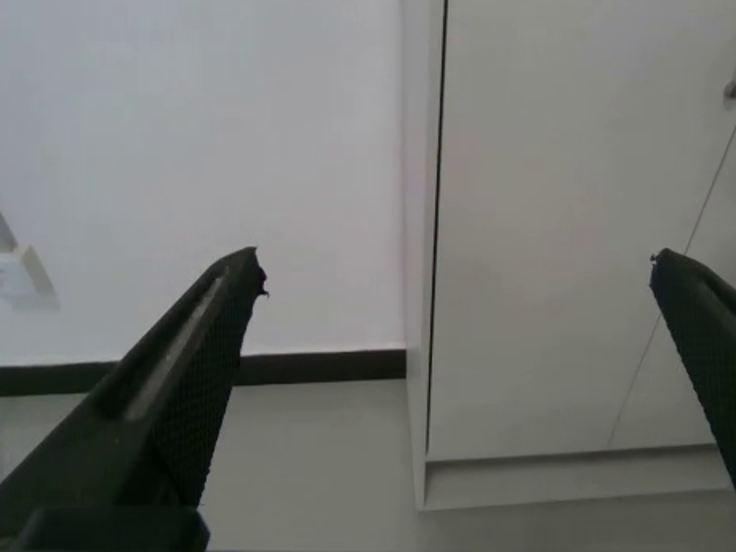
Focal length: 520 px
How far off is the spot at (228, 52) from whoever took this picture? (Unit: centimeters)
Approximately 58.6 centimeters
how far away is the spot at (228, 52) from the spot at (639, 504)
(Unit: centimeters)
Approximately 79.2 centimeters
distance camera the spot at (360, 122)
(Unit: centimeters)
Approximately 62.8 centimeters
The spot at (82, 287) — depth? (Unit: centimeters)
Approximately 75.6 centimeters
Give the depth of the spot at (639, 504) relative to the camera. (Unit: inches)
Approximately 27.4 inches
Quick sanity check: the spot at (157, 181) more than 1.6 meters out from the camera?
No
